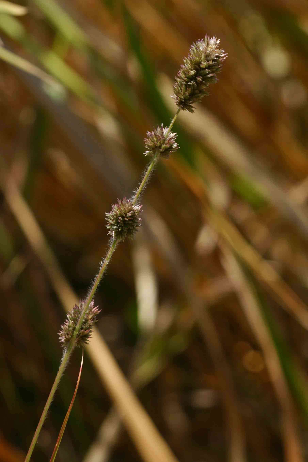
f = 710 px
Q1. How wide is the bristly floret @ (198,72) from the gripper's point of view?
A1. 0.010 meters.

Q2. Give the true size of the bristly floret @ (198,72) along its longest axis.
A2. 0.020 meters.

